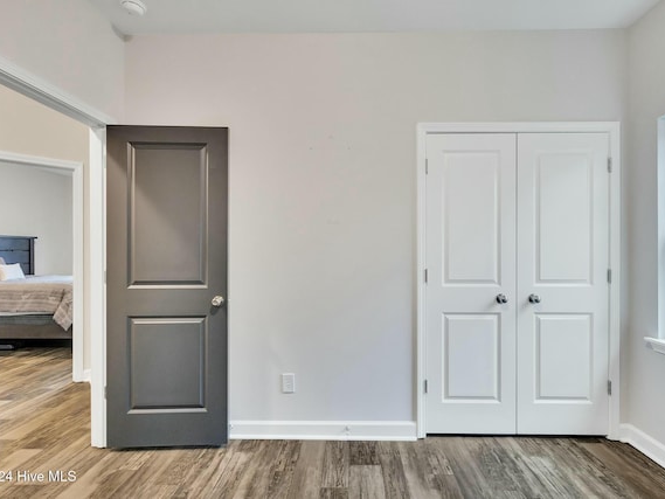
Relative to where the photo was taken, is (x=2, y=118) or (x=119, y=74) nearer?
(x=119, y=74)

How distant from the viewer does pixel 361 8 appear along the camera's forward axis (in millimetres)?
2157

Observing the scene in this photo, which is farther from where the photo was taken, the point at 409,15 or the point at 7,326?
the point at 7,326

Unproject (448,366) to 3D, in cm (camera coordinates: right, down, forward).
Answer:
(77, 77, 237)

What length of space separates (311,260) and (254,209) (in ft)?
1.66

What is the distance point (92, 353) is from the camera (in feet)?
7.63

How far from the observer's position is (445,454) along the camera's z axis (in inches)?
85.9

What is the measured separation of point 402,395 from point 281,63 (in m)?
2.34

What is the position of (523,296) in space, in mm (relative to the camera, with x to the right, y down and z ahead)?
(1249, 306, 2340)

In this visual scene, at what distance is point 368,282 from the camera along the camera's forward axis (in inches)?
94.7

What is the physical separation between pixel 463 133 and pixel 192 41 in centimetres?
189

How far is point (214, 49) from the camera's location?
2.44 m

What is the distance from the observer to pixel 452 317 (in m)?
2.38

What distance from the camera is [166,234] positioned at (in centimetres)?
233

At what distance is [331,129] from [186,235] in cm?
116

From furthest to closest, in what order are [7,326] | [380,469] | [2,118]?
[7,326]
[2,118]
[380,469]

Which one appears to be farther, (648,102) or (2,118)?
(2,118)

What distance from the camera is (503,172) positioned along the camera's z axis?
7.68 feet

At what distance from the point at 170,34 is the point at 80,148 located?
1.79 m

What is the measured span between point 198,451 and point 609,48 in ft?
12.1

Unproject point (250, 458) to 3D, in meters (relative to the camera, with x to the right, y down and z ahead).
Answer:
(-0.49, 1.25, 2.19)

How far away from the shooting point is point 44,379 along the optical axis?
139 inches

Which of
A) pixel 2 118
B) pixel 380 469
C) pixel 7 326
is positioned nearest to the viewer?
pixel 380 469
